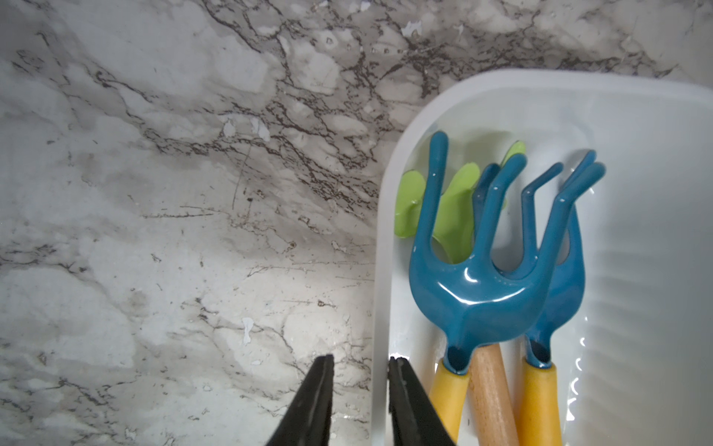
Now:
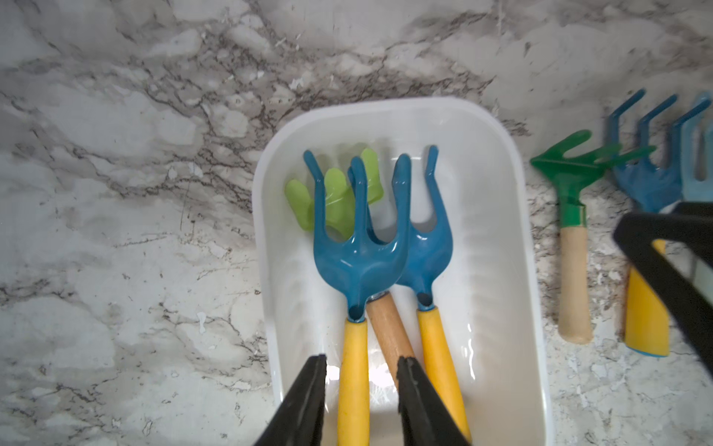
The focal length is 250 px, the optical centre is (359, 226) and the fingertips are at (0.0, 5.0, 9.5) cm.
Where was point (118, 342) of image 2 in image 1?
[140, 339]
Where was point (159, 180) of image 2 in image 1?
[211, 135]
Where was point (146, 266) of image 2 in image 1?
[183, 248]
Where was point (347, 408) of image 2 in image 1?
out of view
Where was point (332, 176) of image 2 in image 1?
[464, 173]
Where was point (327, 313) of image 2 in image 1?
[408, 343]
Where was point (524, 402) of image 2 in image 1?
out of view
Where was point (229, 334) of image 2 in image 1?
[279, 349]
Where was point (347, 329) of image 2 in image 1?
[442, 377]
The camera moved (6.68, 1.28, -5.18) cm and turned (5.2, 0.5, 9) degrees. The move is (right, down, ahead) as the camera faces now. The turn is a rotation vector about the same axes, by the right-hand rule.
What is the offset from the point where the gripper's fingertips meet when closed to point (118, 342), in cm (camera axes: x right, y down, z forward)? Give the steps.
Match in image 1: (140, 339)
Lens distortion: small
Corrected for the turn = (140, 339) rotated by (-5.2, -0.5, -9) degrees = (148, 404)
Shift in y = 404 − 342 = 62 px
Pixels from centre = 404 − 226 = 178 px
Depth = (focal length × move down − pixels from centre × move ahead) / shift = (250 × 1.28 − 178 × (-5.18)) / 62 = (320 − (-922.04)) / 62 = 1242.04 / 62 = 20.0 cm
Right of the camera ≈ -19.3 cm
Down from the camera ≈ 8.7 cm
From the fingertips = (right, down, depth) − fingertips = (-19.3, 8.7, 20.0) − (0.0, 5.0, 9.5) = (-19.3, 3.7, 10.5) cm
Between the fingers? no
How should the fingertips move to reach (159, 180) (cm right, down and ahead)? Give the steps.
Match in image 1: (211, 135)
Lens distortion: small
Corrected for the turn = (211, 135) rotated by (-5.2, -0.5, -9) degrees = (201, 183)
Shift in x = 201 − 159 = 42 px
Pixels from centre = 201 − 359 = -158 px
Depth = (focal length × move right − pixels from centre × move ahead) / shift = (250 × 6.68 − (-158) × (-5.18)) / 42 = (1670 − 818.44) / 42 = 851.56 / 42 = 20.3 cm
Right of the camera = (x − centre x) × depth / focal length = (159 − 359) × 20.3 / 250 = -16.2 cm
Down from the camera = (y − centre y) × depth / focal length = (180 − 226) × 20.3 / 250 = -3.7 cm
From the fingertips = (right, down, depth) − fingertips = (-16.2, -3.7, 20.3) − (0.0, 5.0, 9.5) = (-16.2, -8.7, 10.8) cm
Between the fingers? no
